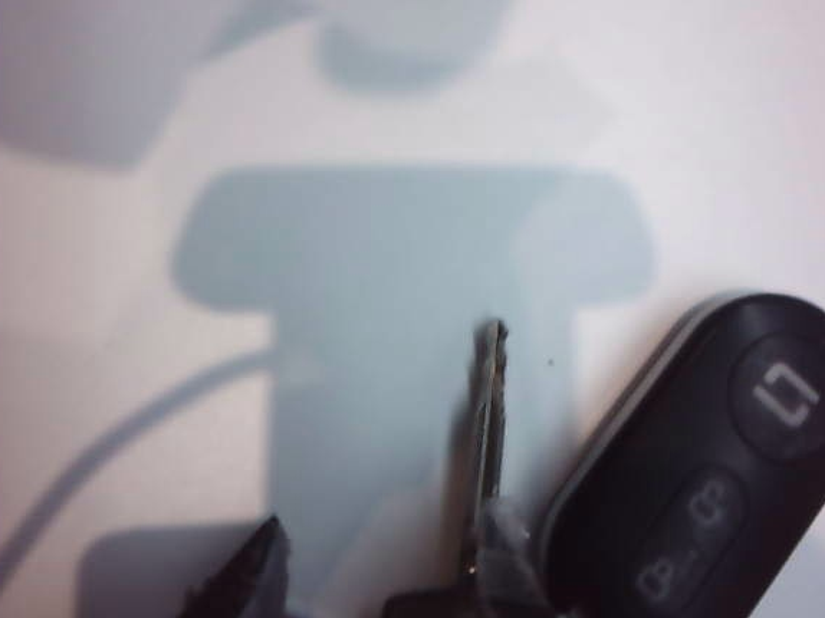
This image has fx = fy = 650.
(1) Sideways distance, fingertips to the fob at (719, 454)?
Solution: Approximately 2 inches to the right.
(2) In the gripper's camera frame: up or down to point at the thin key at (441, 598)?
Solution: Looks like down.
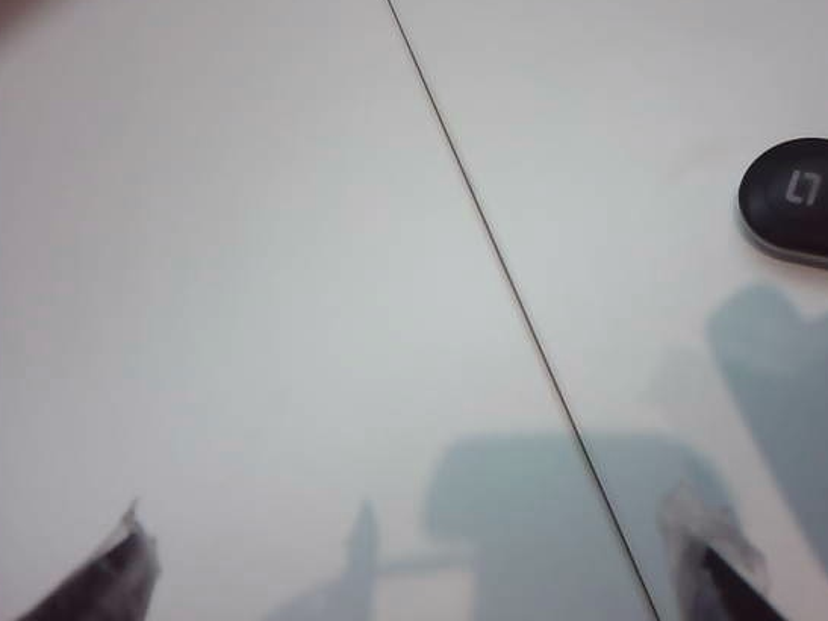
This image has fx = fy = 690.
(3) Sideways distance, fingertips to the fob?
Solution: Approximately 4 inches to the right.
